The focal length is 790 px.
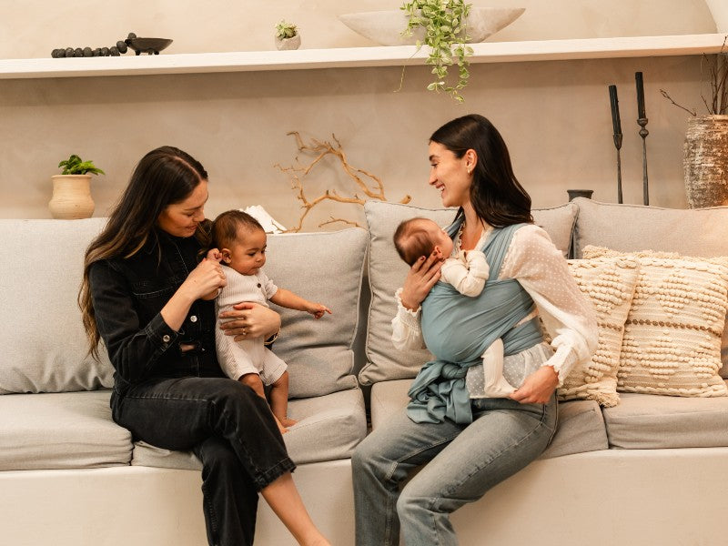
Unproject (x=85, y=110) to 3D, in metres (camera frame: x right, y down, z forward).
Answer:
(-1.06, -0.61, 2.97)

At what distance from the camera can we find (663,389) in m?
2.17

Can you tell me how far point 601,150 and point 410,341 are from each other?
1401 millimetres

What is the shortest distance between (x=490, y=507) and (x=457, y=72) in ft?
5.46

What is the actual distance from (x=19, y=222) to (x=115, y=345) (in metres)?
0.80

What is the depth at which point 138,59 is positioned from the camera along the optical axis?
2.72 meters

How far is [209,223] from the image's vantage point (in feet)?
7.46

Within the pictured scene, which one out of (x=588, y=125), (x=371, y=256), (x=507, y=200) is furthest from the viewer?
(x=588, y=125)

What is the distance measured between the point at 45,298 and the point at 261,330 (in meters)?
0.73

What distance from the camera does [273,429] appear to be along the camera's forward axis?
6.13 ft

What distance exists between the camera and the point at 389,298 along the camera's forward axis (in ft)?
8.20

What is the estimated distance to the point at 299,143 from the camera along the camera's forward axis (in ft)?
9.80

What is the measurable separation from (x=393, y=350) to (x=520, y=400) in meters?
0.69

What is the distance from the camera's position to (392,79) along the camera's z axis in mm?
2988

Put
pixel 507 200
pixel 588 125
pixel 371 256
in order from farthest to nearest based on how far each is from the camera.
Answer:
pixel 588 125, pixel 371 256, pixel 507 200

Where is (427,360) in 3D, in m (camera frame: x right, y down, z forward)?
(0.20, 0.28, 2.47)

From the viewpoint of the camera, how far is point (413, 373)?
2461 mm

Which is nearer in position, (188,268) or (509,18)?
(188,268)

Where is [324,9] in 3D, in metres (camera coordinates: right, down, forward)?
(-0.15, -0.99, 2.95)

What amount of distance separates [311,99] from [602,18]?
3.78 feet

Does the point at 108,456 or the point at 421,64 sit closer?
the point at 108,456

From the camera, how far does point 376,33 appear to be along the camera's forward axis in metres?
2.78
